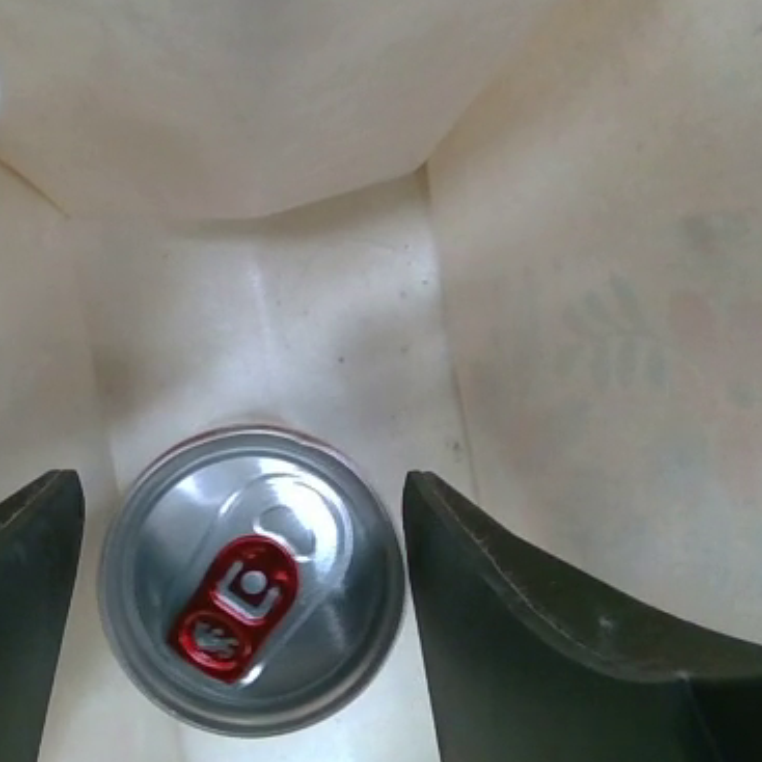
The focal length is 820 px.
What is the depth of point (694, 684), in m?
0.05
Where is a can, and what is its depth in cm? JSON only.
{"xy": [254, 582], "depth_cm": 14.6}
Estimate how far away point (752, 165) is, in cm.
10.9
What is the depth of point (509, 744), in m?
0.09
